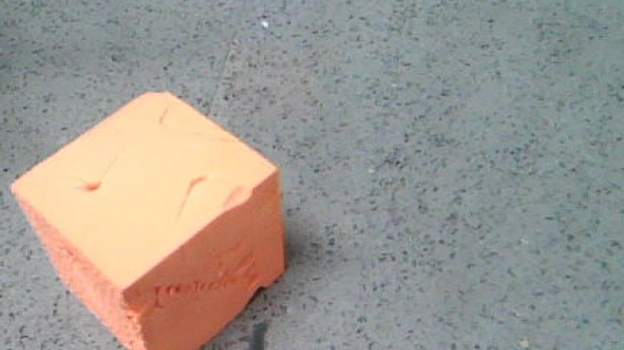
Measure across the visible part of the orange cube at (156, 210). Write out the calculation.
Actual size ~ 8.0 cm
Opposite edges: (86, 133), (243, 306)
Size in pixels = sqrt((243 - 86)**2 + (306 - 133)**2) = 234 px
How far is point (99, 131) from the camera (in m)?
0.235
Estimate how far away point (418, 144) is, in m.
0.296
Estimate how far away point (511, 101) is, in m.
0.306
